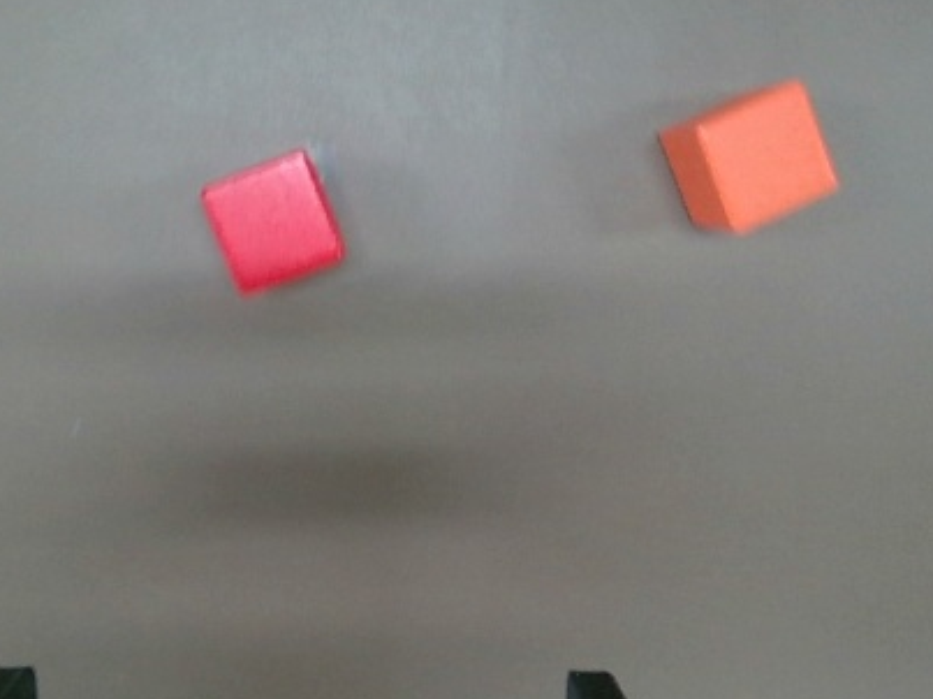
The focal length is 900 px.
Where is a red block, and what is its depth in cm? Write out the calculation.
Position in the image: (269, 209)
Edge pixels: (252, 166), (294, 279)
Apparent size = √((294 - 252)² + (279 - 166)²) = 121 px
Physical size ≈ 5.1 cm
Depth = focal length · physical size / apparent size = 900 · 5.1 / 121 = 37.9 cm
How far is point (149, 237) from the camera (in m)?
0.43
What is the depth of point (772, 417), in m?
0.46
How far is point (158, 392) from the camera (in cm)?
44.8
